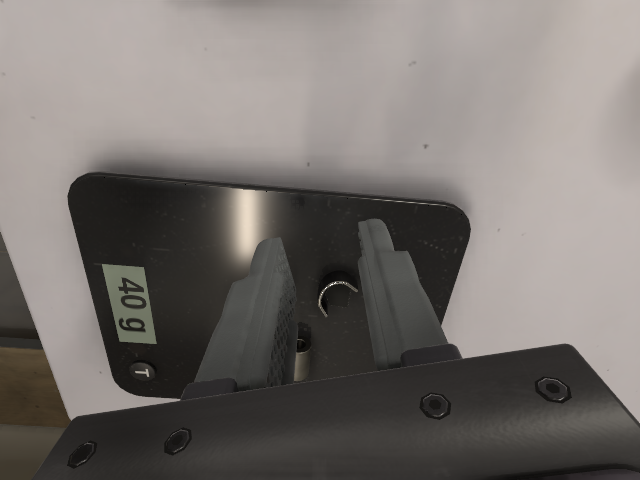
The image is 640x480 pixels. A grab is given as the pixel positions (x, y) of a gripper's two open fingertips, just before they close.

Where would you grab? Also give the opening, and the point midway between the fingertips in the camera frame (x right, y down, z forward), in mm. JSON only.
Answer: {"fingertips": [[306, 268], [352, 301]], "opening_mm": 36, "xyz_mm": [6, 27, 211]}

